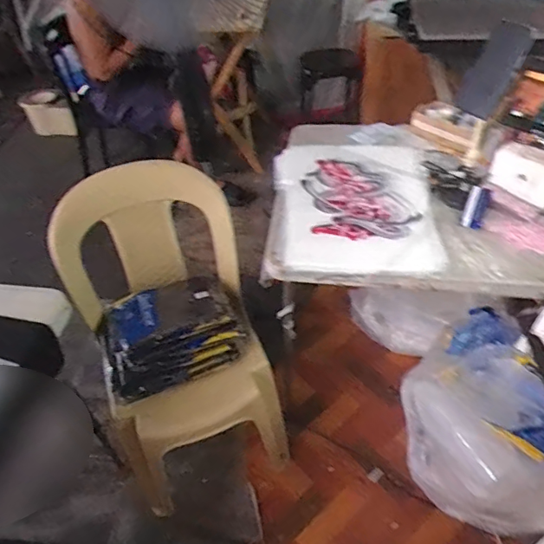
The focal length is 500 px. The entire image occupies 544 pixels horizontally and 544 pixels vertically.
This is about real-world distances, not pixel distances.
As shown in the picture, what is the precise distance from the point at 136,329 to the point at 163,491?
2.032 ft

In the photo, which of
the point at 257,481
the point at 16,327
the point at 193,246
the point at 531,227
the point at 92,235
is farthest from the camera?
the point at 193,246

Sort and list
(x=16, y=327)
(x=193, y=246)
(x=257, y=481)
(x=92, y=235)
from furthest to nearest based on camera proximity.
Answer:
(x=193, y=246), (x=257, y=481), (x=92, y=235), (x=16, y=327)

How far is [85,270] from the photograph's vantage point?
1.388 m

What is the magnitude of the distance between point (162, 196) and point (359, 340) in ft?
3.157

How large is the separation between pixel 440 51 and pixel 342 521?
1542mm

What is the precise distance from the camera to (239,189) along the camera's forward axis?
2731 mm

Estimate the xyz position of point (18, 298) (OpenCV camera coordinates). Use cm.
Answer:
(-51.4, 5.4, 100.6)

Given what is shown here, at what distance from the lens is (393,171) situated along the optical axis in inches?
51.02

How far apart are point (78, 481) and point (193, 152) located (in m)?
1.055

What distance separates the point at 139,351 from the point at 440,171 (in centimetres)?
86.7

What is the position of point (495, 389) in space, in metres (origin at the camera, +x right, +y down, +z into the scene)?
(0.531, 0.279, 1.179)

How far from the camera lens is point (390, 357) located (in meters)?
1.823

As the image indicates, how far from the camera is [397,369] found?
176.8 centimetres

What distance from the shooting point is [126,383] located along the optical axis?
1161mm

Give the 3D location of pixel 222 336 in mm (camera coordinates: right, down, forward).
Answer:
(-120, 156, 1197)

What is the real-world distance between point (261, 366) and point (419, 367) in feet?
1.284

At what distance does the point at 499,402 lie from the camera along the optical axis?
3.841 ft

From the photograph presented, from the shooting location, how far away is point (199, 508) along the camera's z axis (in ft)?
4.922

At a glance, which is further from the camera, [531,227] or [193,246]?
[193,246]

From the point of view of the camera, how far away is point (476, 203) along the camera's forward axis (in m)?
1.141

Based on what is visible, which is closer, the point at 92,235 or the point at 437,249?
the point at 437,249

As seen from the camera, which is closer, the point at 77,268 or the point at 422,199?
the point at 422,199
